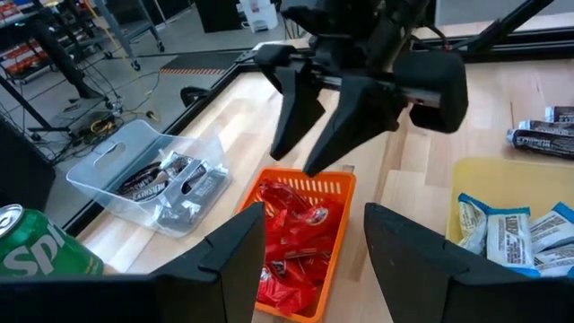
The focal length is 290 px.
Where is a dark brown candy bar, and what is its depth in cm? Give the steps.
Pixel: (543, 143)
Edge pixels: (539, 153), (542, 132)
Apparent size = √((542 - 539)² + (153 - 132)²) = 21 px
Physical size ≈ 2.5 cm
Distance = focal length × physical size / apparent size = 290 × 2.5 / 21 = 34.5 cm
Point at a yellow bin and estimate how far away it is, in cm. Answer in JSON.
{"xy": [505, 183], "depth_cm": 26.8}
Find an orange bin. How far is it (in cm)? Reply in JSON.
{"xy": [332, 183], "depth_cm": 31.5}
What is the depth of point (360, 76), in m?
0.213
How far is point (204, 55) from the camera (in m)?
3.785
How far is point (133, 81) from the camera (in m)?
3.707
